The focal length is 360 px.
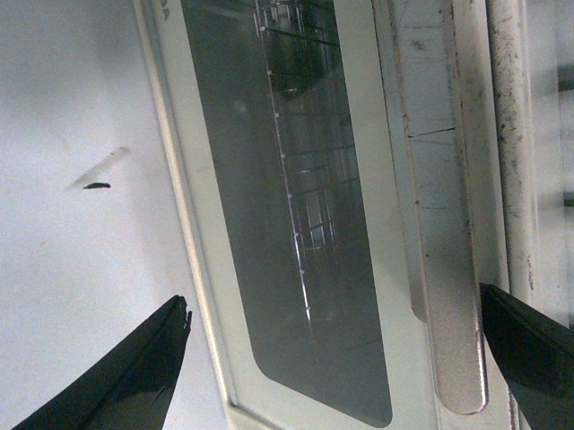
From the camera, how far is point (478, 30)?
3.55 inches

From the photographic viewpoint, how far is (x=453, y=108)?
8.1 cm

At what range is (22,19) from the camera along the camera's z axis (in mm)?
181

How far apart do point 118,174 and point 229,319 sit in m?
0.11

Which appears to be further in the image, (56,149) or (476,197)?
(56,149)

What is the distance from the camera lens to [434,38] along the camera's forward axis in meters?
0.08

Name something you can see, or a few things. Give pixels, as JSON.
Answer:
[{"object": "wire rack", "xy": [305, 206]}]

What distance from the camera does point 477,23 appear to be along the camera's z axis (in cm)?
9.0

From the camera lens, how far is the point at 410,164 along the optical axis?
0.294ft

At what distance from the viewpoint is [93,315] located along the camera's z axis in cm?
20.3

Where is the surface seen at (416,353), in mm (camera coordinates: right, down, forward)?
(45, 47, 123)

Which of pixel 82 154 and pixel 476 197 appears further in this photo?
pixel 82 154

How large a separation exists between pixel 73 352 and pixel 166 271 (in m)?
0.07

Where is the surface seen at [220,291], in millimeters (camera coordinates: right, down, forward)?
(-41, 43, 214)

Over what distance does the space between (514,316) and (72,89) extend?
228 millimetres

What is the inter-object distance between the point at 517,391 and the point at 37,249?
21.1 centimetres

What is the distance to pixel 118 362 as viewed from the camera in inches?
2.87

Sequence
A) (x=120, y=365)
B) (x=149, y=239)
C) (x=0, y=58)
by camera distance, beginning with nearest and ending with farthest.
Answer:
1. (x=120, y=365)
2. (x=0, y=58)
3. (x=149, y=239)
